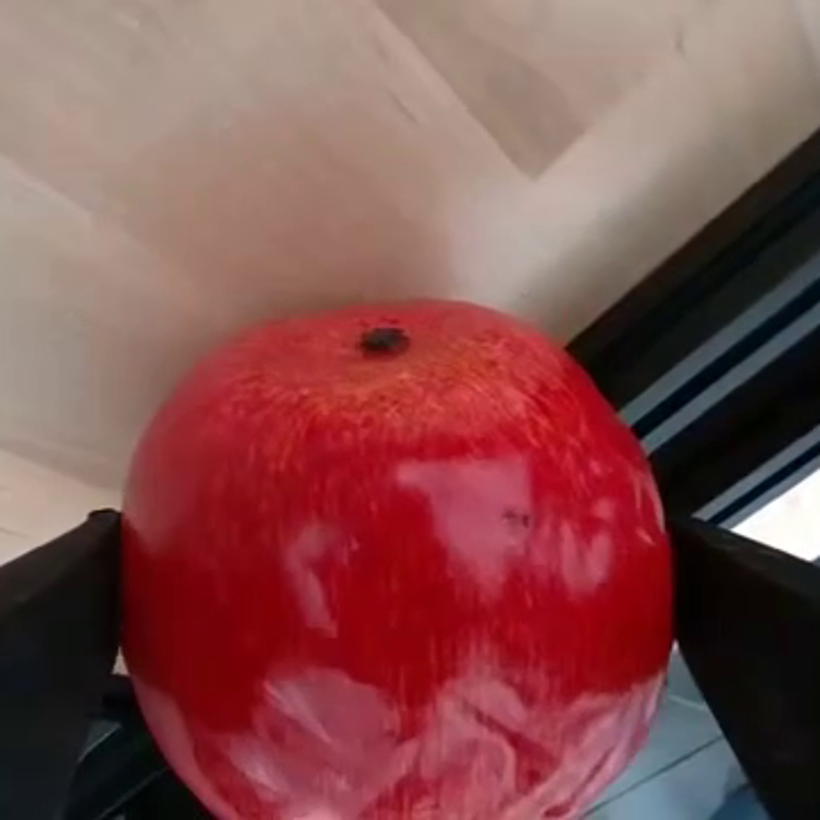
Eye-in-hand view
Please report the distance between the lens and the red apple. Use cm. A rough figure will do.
8
